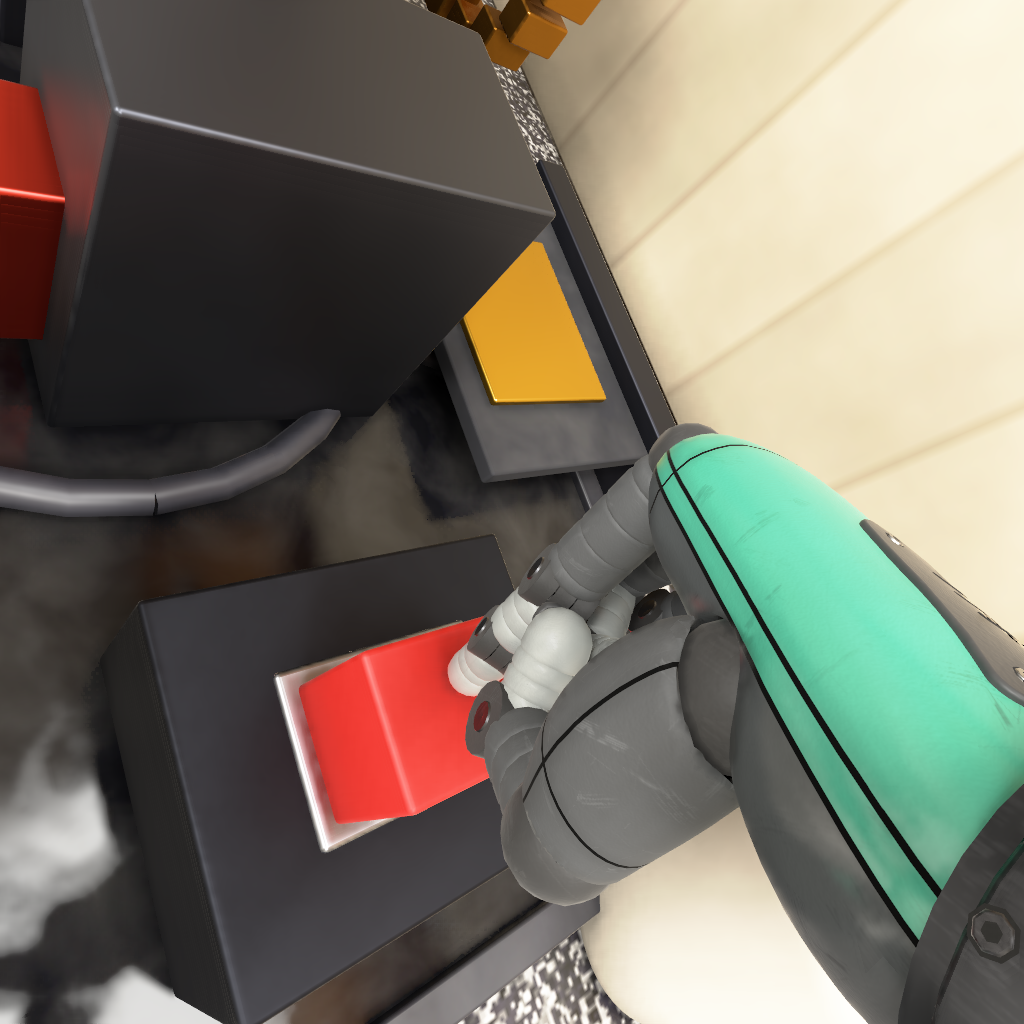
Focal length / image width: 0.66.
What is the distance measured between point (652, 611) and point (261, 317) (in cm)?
17.8

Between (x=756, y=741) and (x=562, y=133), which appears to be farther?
(x=562, y=133)

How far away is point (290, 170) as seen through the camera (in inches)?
7.64

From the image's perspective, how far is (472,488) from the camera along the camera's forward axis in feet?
1.298

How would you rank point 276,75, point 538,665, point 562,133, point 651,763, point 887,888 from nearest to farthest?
point 887,888
point 651,763
point 538,665
point 276,75
point 562,133

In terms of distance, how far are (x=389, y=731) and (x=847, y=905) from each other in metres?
0.130

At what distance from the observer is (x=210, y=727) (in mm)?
200

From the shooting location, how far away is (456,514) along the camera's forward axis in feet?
1.251

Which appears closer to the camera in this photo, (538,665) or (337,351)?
(538,665)

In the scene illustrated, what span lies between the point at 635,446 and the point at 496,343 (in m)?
0.116

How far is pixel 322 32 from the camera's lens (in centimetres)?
21.7

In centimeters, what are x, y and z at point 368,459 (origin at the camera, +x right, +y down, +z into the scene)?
(-7.5, -2.8, 36.0)

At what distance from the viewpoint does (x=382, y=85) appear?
0.225 m

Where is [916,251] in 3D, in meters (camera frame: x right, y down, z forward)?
(0.257, -0.166, 0.435)

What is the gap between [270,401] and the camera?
1.040 feet

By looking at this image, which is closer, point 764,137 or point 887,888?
point 887,888

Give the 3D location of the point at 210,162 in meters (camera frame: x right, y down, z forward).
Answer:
(-0.080, -0.093, 0.182)

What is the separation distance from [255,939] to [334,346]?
0.703 feet

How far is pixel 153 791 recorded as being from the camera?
0.215 meters

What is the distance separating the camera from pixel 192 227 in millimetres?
201

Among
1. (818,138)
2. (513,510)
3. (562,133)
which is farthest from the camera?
(562,133)

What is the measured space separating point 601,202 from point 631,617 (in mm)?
522

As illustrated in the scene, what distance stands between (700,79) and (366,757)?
0.558m
